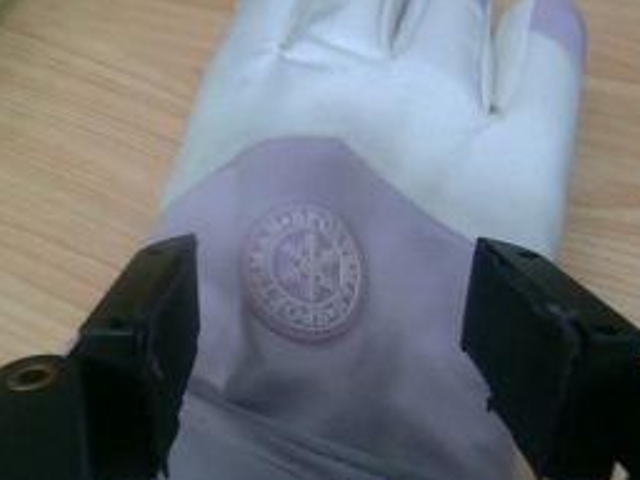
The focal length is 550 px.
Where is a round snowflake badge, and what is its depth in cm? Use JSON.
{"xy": [301, 268], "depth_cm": 11.6}
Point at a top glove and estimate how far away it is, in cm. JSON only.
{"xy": [376, 143], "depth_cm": 13.0}
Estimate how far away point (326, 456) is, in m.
0.101
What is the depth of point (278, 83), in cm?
14.0
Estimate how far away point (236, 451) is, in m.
0.090
